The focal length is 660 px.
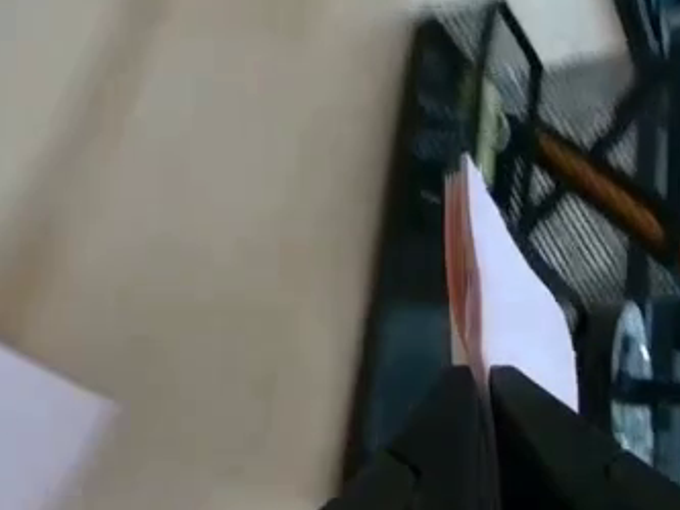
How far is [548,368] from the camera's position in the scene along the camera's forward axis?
119mm

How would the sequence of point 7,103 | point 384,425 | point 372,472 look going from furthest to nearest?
1. point 384,425
2. point 7,103
3. point 372,472

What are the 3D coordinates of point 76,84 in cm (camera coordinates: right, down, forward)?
(-6.0, -3.9, 16.1)

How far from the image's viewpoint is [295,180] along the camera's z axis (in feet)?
0.740

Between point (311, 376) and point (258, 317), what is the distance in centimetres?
3.4

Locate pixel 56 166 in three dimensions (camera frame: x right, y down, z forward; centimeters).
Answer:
(-6.3, -2.0, 15.6)

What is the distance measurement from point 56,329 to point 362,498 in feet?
0.366

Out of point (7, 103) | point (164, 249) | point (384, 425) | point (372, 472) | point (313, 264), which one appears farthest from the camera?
point (384, 425)

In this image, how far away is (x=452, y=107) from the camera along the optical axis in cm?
27.7

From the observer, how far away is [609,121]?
0.298 m

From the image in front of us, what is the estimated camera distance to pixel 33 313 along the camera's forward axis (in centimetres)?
15.1

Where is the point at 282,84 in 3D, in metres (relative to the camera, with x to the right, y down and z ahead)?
(-0.018, -0.055, 0.222)

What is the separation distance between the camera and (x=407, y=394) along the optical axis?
0.277 metres

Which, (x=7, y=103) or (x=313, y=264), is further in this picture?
(x=313, y=264)

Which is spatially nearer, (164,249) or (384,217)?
(164,249)

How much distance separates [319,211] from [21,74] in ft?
0.355

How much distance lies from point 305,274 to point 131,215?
0.072 meters

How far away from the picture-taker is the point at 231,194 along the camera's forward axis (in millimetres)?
202

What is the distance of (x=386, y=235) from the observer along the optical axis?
0.274m

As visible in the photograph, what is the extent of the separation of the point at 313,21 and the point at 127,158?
97 millimetres

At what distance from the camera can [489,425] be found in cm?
8.6

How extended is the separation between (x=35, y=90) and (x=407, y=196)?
6.20 inches

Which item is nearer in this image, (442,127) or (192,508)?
(192,508)
